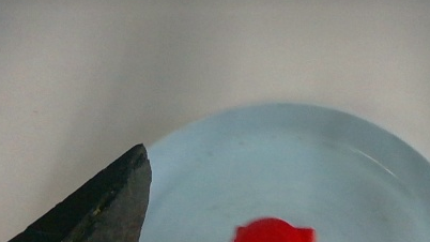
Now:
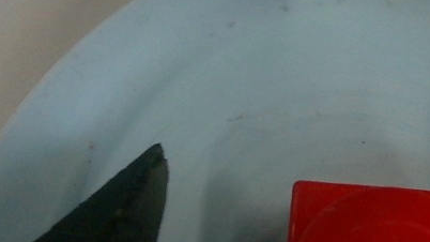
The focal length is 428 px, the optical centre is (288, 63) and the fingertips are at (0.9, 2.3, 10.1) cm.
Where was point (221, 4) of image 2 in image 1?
[205, 142]
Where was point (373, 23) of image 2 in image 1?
[290, 149]
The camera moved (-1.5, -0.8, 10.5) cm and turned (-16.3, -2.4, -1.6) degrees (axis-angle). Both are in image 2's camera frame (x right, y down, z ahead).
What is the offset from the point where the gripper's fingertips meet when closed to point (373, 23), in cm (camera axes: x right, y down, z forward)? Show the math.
In image 1: (290, 149)
Lens distortion: small
Without the rotation = (290, 149) rotated by (16.3, 2.4, 1.6) degrees = (307, 26)
Parallax in x = 307 − 373 = -66 px
Pixels from centre = 307 − 288 = 19 px
Depth = (focal length × move right − pixels from centre × move ahead) / parallax = (428 × (-1.5) − 19 × 10.5) / (-66) = (-642 − 199.5) / (-66) = -841.5 / (-66) = 12.8 cm
Right of the camera = (x − centre x) × depth / focal length = (373 − 288) × 12.8 / 428 = 2.5 cm
Down from the camera = (y − centre y) × depth / focal length = (23 − 63) × 12.8 / 428 = -1.2 cm
From the fingertips = (right, down, depth) − fingertips = (2.5, -1.2, 12.8) − (0.9, 2.3, 10.1) = (1.6, -3.5, 2.7) cm
Is that point where the fingertips would close? no
